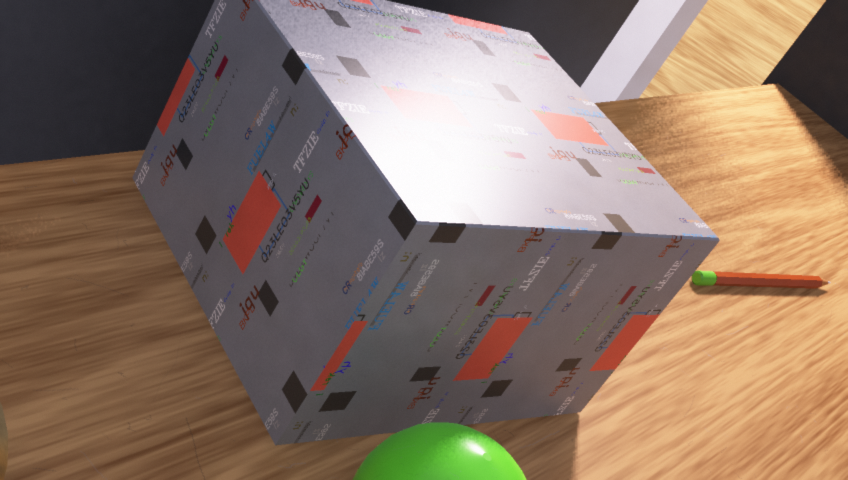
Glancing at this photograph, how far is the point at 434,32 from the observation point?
17.81 inches

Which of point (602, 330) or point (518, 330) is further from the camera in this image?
point (602, 330)

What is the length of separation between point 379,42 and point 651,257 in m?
0.124

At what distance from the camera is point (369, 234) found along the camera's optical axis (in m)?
0.346

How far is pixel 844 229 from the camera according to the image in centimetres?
84.0

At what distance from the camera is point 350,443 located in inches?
15.67

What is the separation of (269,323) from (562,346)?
114 mm

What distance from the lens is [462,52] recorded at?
451mm

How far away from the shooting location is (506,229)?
14.05 inches

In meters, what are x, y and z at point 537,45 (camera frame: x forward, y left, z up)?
(0.501, -0.049, 0.084)

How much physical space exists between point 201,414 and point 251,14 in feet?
0.443

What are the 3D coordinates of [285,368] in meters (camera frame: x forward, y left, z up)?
(0.375, 0.045, -0.041)

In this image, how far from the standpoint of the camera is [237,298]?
396mm

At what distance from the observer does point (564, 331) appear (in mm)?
424

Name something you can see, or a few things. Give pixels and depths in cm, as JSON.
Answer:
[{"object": "pencil", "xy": [756, 280], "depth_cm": 66.9}]

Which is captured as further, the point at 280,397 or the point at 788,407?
the point at 788,407

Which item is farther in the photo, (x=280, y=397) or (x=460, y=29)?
(x=460, y=29)

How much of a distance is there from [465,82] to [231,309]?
11.9cm
